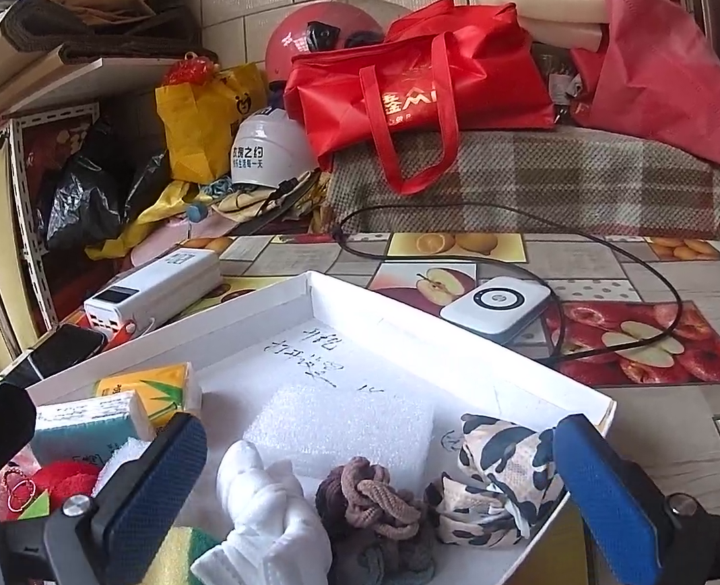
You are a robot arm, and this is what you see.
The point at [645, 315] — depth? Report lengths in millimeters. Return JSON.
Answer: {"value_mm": 294}
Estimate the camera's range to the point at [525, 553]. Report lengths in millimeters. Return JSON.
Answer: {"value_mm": 105}
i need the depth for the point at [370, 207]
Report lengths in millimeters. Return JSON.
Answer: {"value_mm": 647}
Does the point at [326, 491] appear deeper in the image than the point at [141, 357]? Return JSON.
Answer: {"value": false}
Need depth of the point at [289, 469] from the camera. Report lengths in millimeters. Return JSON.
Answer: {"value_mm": 151}
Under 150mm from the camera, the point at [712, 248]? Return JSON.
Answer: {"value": false}
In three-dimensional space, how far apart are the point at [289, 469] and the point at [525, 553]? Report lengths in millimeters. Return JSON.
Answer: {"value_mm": 93}
